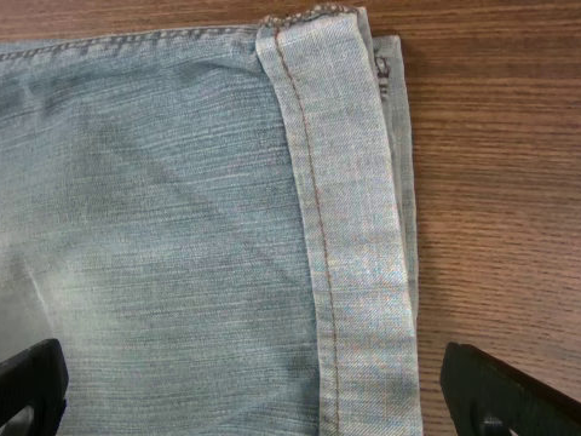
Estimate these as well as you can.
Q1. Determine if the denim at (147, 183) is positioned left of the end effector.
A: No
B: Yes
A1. B

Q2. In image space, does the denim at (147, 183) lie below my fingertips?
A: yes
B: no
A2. B

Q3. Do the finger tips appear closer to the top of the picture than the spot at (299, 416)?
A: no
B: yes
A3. B

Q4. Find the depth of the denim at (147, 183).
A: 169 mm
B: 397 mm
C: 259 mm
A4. A

